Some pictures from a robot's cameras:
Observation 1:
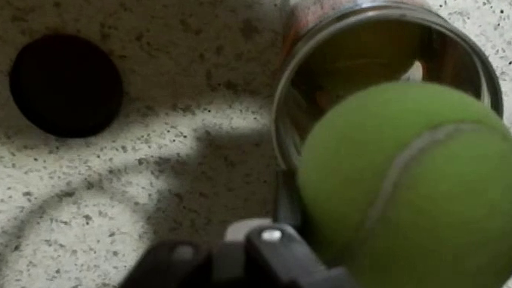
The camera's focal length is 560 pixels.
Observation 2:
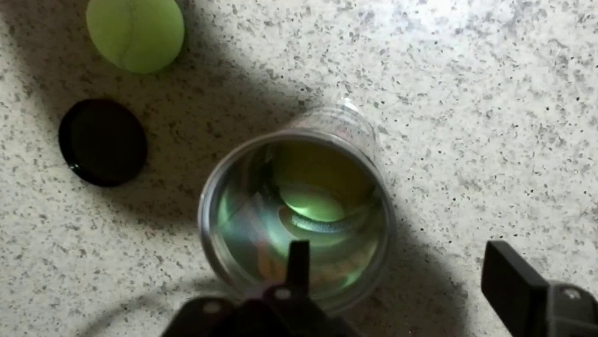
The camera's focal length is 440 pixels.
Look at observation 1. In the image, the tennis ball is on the right.
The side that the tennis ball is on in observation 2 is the left.
